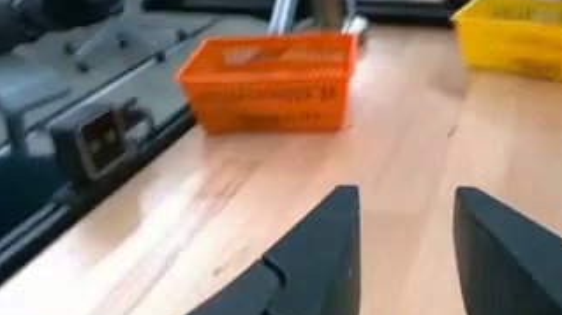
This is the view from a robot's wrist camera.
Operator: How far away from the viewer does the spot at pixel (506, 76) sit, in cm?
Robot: 56.6 centimetres
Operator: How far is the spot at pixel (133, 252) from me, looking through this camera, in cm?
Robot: 38.4 centimetres
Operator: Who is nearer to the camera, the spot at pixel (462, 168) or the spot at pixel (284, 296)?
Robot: the spot at pixel (284, 296)
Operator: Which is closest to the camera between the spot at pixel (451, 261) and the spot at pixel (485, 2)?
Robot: the spot at pixel (451, 261)
